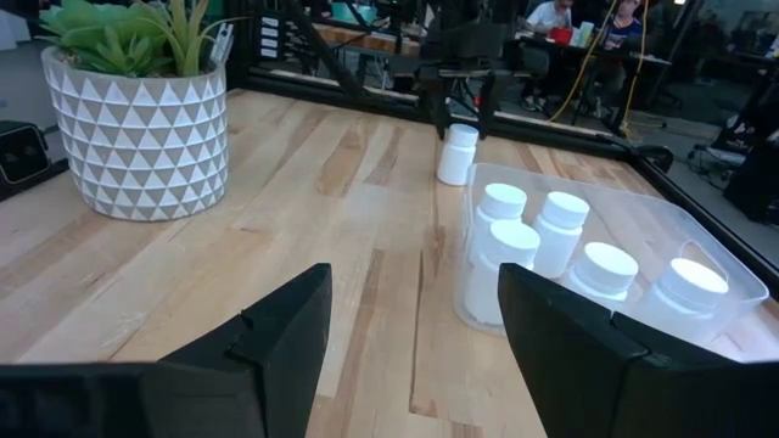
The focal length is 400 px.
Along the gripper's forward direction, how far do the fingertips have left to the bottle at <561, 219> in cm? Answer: Estimated 20.7 centimetres.
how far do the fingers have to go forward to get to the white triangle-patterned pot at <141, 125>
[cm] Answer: That'd be 20.9 centimetres.
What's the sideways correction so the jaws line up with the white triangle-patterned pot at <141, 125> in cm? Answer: From here, 20.0 centimetres left.
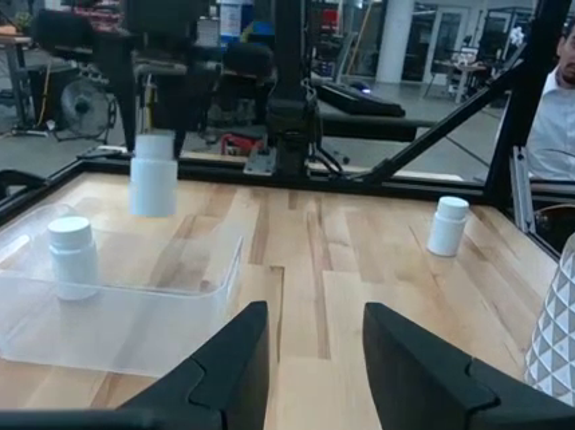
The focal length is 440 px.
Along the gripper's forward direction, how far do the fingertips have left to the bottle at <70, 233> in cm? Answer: Estimated 21.7 centimetres.
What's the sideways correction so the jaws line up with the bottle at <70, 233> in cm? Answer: From here, 17.0 centimetres left.
